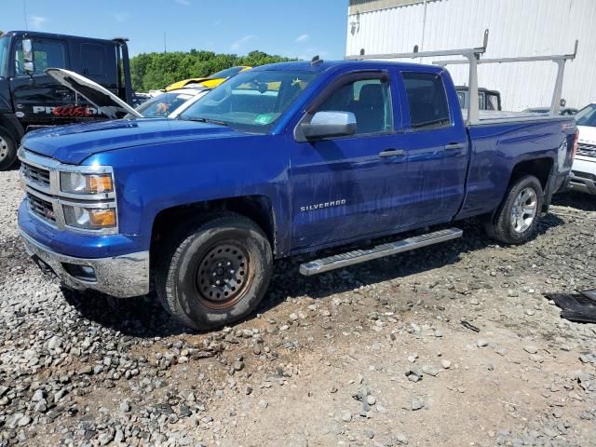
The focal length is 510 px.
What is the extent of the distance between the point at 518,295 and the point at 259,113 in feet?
9.31

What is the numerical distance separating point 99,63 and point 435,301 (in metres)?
8.70

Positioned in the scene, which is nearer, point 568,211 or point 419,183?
point 419,183

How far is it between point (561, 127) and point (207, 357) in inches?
194

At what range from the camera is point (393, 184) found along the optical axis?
4359 mm

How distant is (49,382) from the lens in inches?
119

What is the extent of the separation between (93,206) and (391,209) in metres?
2.48

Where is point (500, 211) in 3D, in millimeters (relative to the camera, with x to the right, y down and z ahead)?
(2284, -131, 5699)

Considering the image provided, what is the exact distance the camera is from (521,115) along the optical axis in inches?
236

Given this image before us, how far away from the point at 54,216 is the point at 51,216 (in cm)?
8

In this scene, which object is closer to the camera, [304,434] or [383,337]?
[304,434]

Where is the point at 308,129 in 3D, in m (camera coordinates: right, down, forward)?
(0.08, -0.69, 3.74)

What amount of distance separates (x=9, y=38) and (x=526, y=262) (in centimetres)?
947

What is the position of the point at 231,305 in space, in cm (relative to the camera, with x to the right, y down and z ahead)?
(-49, 61, 375)

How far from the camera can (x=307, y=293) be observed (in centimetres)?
439

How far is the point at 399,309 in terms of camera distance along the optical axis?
13.8 feet

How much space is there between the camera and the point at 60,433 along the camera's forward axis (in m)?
2.66

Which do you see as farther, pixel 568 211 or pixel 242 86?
pixel 568 211

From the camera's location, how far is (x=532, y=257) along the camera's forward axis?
5602 millimetres

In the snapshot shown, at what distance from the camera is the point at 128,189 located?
121 inches

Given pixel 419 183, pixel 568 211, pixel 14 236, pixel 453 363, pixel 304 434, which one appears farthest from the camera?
pixel 568 211

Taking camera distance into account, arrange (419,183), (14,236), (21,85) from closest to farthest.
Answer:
(419,183) < (14,236) < (21,85)

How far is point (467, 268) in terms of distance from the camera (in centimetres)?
520
